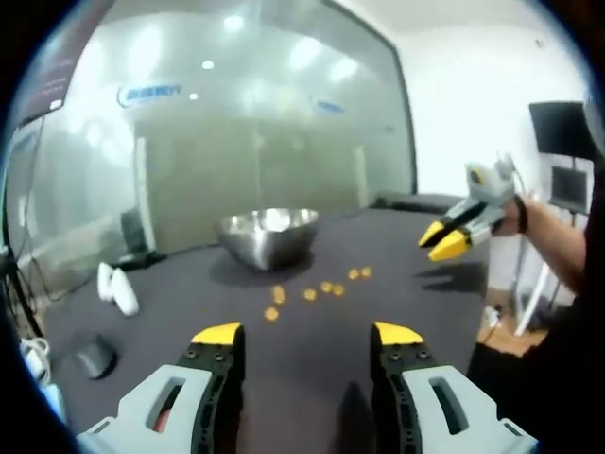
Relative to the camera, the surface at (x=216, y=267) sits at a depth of 375 mm.
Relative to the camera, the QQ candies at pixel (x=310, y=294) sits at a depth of 267 mm.
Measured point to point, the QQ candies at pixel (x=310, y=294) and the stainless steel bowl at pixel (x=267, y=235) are 102 mm apart.
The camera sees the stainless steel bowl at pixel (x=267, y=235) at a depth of 282 mm.
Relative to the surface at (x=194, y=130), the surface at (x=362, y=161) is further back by 480 mm.
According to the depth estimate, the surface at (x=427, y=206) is 839 mm from the camera.
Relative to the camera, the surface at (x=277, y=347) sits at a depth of 173 mm.
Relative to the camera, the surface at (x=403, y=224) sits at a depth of 596 mm.
